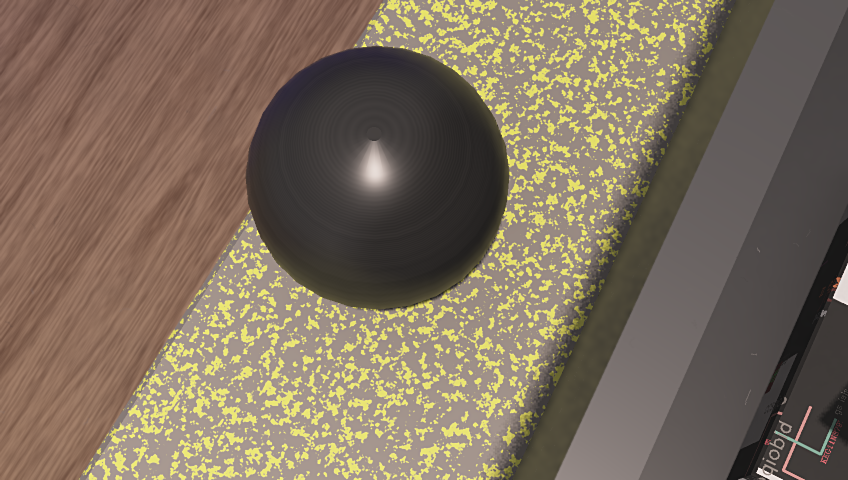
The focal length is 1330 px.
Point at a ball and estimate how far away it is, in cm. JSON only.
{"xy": [377, 177], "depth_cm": 27.7}
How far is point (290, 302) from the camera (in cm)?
33.0
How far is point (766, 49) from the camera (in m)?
0.17
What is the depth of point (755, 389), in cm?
32.2
